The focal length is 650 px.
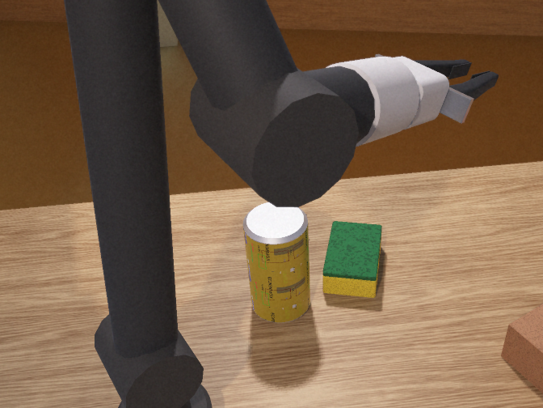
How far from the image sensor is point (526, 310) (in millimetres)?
698

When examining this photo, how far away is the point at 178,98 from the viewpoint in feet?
8.94

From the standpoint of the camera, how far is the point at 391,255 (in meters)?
0.78

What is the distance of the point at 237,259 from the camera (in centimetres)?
79.1

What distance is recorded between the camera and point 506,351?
25.25 inches

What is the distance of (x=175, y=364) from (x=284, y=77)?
0.888ft

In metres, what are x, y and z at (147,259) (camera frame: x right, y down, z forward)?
(-0.086, 0.038, 0.452)

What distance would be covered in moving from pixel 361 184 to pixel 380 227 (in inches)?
5.38

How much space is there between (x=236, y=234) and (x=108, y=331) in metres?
0.32

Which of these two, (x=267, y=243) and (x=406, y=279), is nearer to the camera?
(x=267, y=243)

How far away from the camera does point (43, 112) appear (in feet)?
8.82

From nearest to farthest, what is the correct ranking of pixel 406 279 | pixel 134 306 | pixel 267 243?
pixel 134 306, pixel 267 243, pixel 406 279

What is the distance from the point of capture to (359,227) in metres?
0.77

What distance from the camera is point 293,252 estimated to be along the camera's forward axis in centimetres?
64.5

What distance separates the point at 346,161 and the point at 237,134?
65 millimetres

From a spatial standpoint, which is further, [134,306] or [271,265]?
[271,265]

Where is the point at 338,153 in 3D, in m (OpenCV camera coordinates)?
(0.036, -0.027, 0.349)
